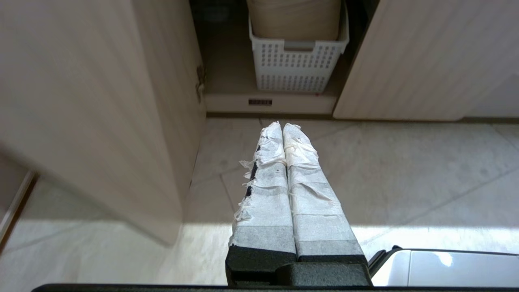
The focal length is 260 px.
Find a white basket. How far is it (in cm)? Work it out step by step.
Pixel: (294, 64)
Edges: (253, 59), (346, 45)
Size in pixels = sqrt((346 - 253)^2 + (59 - 45)^2) = 94 px
Physical size: about 24.4 cm
Depth = focal length * physical size / size in pixels = 260 * 24.4 / 94 = 67.5 cm
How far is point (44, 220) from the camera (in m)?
0.702
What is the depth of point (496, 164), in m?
0.796
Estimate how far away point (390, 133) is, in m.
0.850
